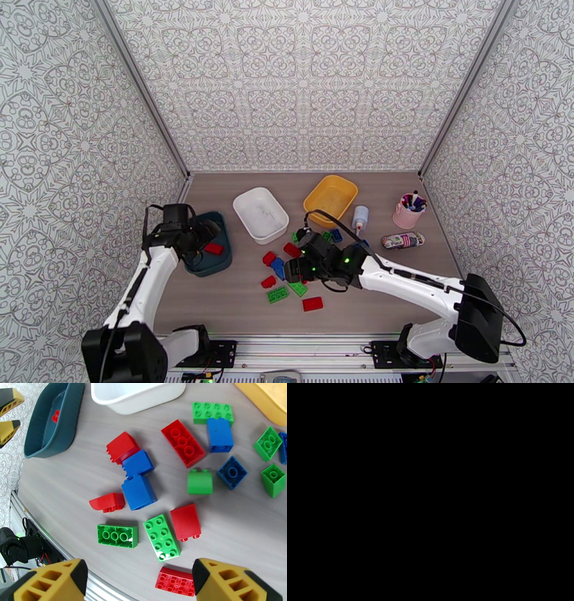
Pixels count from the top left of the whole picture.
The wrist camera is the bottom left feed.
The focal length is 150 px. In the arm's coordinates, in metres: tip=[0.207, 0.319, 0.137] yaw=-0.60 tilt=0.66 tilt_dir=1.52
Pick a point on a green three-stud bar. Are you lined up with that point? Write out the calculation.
Green three-stud bar: at (117, 535)
Where the gripper would land if it went straight down: (174, 538)
Gap right in the picture ≈ -0.084 m
Gap up in the picture ≈ -0.004 m
Picture right, in the arm's axes = (cos(yaw), sin(yaw)) = (cos(-0.60), sin(-0.60)) = (0.825, -0.565)
Picture up, in the arm's axes = (-sin(yaw), cos(yaw)) = (0.565, 0.825)
Move = gap right × picture right + gap up × picture up = -0.084 × (0.825, -0.565) + (-0.004) × (0.565, 0.825) = (-0.072, 0.044) m
Goal = tip + move = (0.207, 0.319) + (-0.072, 0.044) = (0.135, 0.363) m
Distance to move = √((-0.072)² + 0.044²) = 0.084 m
Lined up (within 0.02 m)? 0.084 ≥ 0.02, so no
